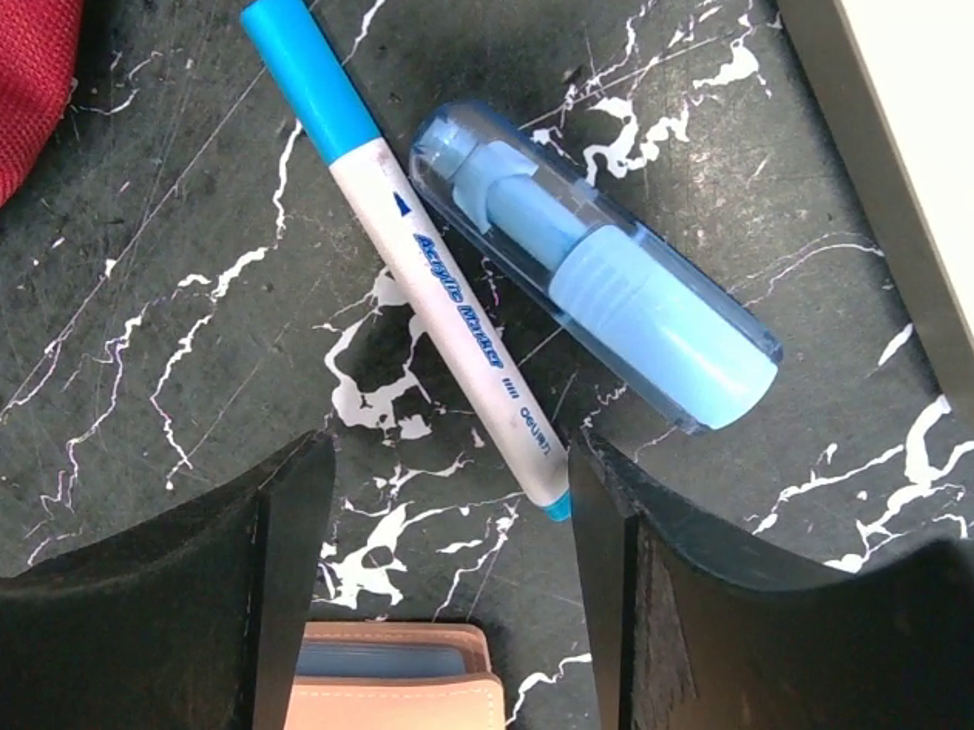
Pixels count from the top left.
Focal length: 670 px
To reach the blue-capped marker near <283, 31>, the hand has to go left.
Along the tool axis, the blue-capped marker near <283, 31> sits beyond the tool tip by 4.2 centimetres.
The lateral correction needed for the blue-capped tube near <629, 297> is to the right.
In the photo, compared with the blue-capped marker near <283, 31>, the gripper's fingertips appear lower.
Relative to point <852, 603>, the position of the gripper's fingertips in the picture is higher.
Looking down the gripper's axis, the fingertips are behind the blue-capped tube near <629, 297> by 0.8 centimetres.
